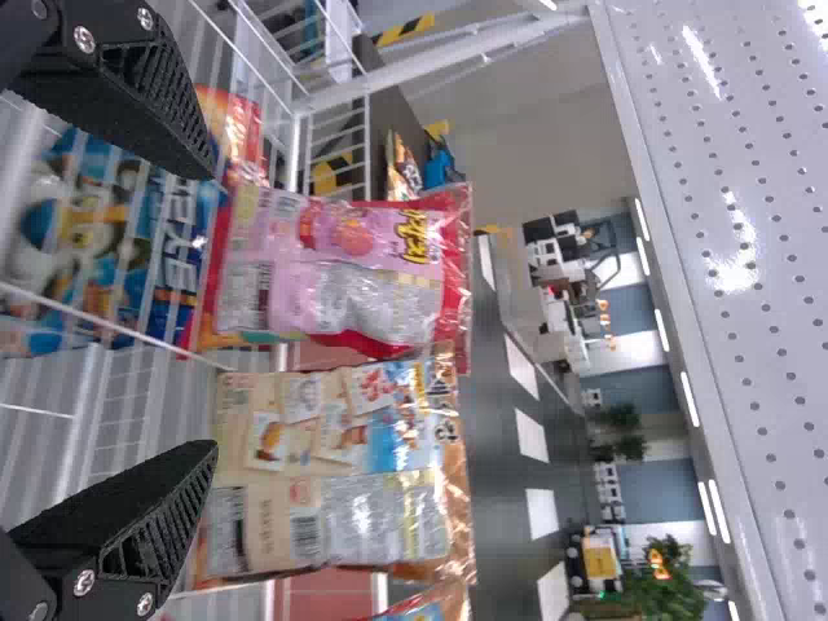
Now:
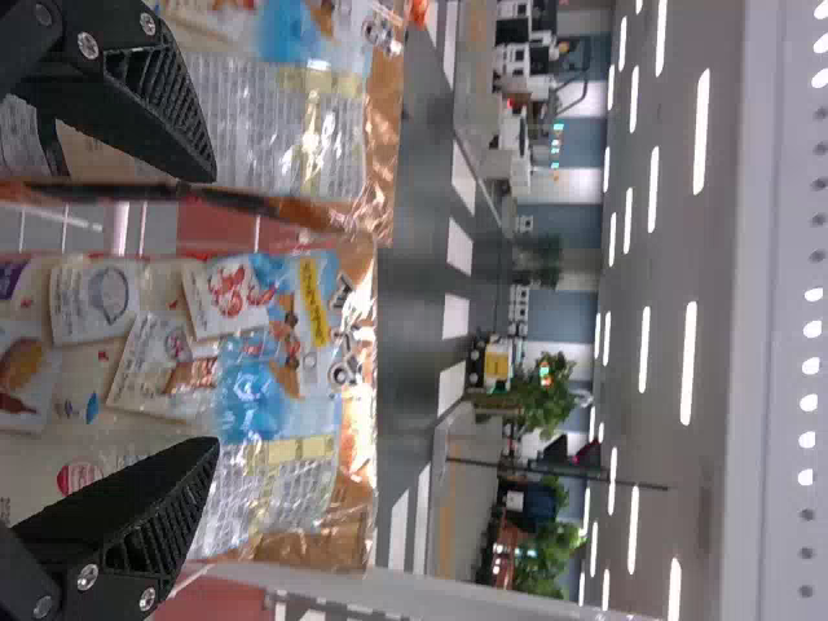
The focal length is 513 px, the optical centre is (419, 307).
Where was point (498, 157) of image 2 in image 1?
[550, 339]
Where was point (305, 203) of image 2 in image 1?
[407, 565]
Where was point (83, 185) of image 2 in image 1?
[254, 575]
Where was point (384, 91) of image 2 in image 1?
[451, 469]
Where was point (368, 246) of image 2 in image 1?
[457, 589]
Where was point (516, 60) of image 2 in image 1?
[548, 252]
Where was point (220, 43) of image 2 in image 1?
[341, 467]
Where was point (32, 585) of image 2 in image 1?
on the gripper
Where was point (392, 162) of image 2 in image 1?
[465, 516]
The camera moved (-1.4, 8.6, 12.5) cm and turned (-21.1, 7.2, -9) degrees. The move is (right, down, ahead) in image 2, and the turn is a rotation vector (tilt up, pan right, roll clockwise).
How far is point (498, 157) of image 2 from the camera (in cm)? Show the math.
Same point in image 1: (550, 339)
Lens distortion: small
With the camera's turn undone = (550, 339) rotated by (21.1, -7.2, 9) degrees = (495, 163)
Parallax in y = 163 − 157 = 6 px, too small to triangulate
Depth ≈ 724.2 cm
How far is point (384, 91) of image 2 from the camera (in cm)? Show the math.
Same point in image 1: (451, 469)
Lens distortion: small
With the camera's turn undone = (451, 469) rotated by (21.1, -7.2, 9) degrees = (376, 273)
Parallax in y = 273 − 91 = 182 px
Pixels from centre = 273 − 307 = -34 px
Depth = (focal length × move down − pixels from centre × move ahead) / parallax = (513 × 8.6 − (-34) × 12.5) / 182 = (4411.8 − (-425)) / 182 = 4836.8 / 182 = 26.6 cm
